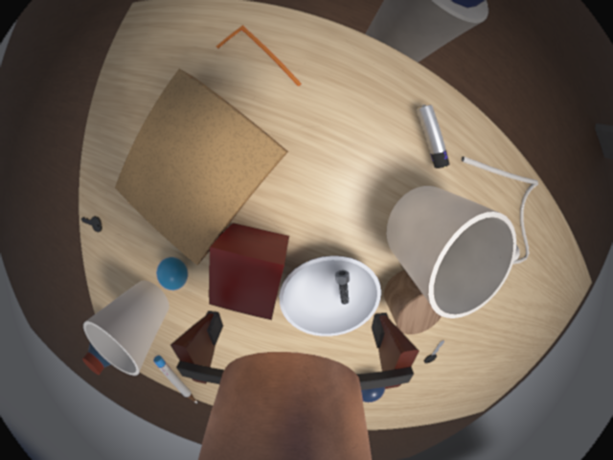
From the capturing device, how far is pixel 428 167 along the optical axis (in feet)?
0.526

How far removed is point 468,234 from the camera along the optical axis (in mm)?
155

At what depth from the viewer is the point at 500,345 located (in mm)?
258

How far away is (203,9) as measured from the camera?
0.109 m

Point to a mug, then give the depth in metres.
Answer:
(465, 261), 0.152 metres

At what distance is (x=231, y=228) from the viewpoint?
6.52 inches

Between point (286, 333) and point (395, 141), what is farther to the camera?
point (286, 333)

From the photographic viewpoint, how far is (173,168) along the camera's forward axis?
138 mm

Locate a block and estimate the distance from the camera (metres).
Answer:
(246, 270), 0.137 metres

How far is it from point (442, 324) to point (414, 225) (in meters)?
0.177

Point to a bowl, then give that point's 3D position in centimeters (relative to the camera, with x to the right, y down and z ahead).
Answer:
(321, 296), at (1.4, 6.1, 19.8)

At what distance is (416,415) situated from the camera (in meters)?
0.334

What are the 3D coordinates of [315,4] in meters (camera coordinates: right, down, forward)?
(0.035, -0.859, 0.536)

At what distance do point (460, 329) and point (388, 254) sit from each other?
0.588ft

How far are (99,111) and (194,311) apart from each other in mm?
245

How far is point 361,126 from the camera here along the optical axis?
0.151 meters

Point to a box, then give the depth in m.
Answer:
[195, 165], 0.138 m

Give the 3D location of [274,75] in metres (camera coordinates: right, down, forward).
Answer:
(-0.024, -0.115, 0.137)

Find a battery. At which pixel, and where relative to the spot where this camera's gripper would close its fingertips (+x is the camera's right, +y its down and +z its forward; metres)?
(433, 136), offset (0.103, -0.132, 0.002)

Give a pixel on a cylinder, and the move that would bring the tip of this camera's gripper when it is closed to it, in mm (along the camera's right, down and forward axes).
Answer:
(409,305), offset (89, -2, 20)

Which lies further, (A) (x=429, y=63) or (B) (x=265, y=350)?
(A) (x=429, y=63)

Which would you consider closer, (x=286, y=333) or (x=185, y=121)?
(x=185, y=121)

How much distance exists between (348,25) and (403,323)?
0.937 meters
